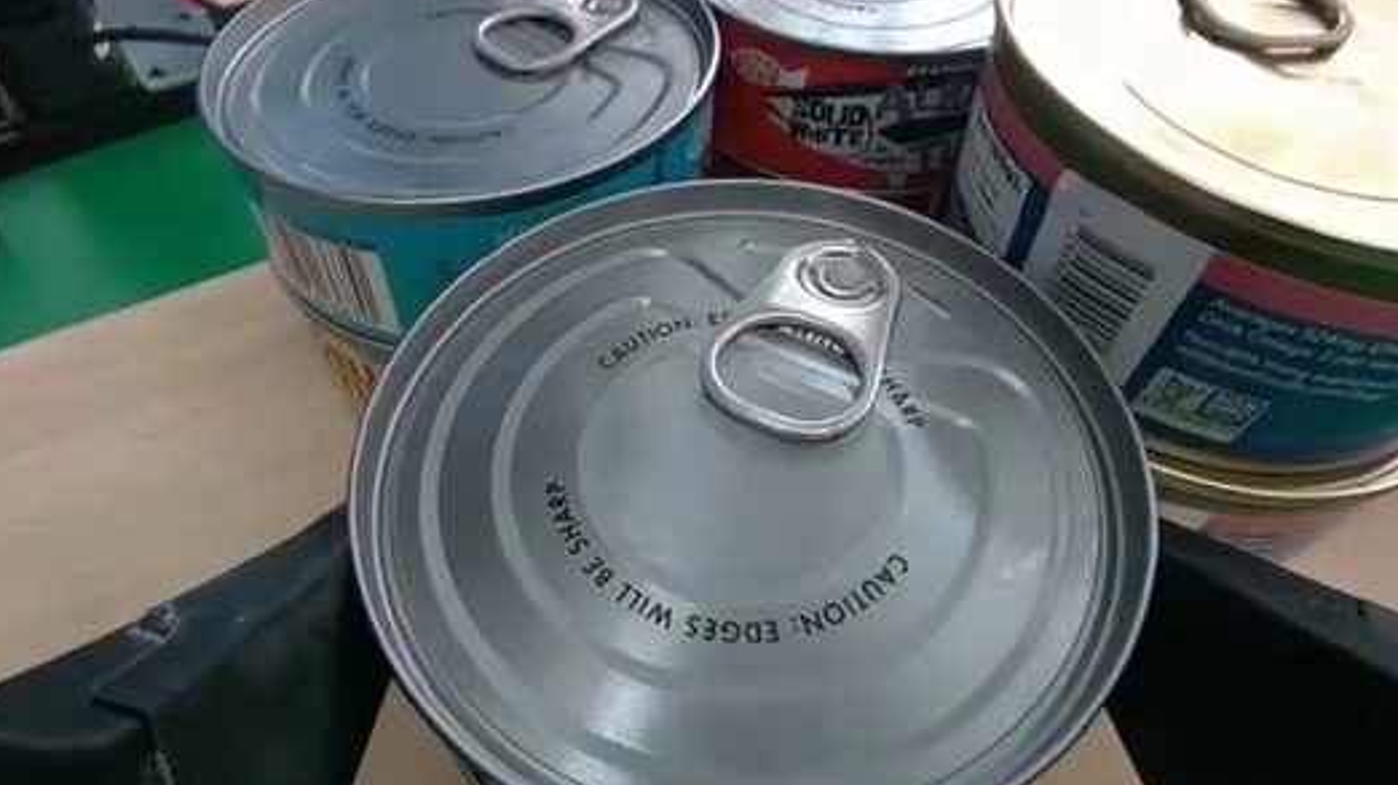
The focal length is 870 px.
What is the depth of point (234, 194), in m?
0.424
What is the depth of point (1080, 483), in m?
0.089
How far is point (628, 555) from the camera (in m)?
0.083
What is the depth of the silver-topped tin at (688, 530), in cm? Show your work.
Real size: about 8.0 cm
Opposite edges: (352, 530), (1158, 530)
Size in pixels = 1158 - 352 = 806 px
Distance = focal length * real size / size in pixels = 870 * 8.0 / 806 = 8.6 cm
